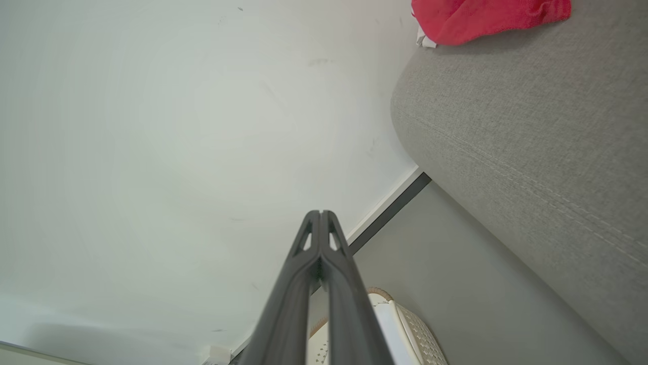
1. Give the depth of the spot at (124, 257) relative to the camera. Measure in millimetres. Format: JSON
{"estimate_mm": 667}
2. What's the range from the camera to the red clothing at (486, 17) (millimetres)? Format: JSON
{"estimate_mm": 213}
3. Guess how far the spot at (568, 96) is from the lens. Measure in millimetres. Format: JSON
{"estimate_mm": 161}
4. Quick one: depth of the spot at (243, 102) (millimetres)? Format: JSON
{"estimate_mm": 512}
5. Depth reading at the spot at (466, 96) (millimetres)? Format: JSON
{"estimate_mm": 249}
6. Quick one: depth of the spot at (455, 37) (millimetres)? Format: JSON
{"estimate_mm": 260}
7. Looking at this photo, is the spot at (177, 86) or the spot at (225, 235) farther from where the picture was taken? Format: JSON
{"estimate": "spot at (225, 235)"}
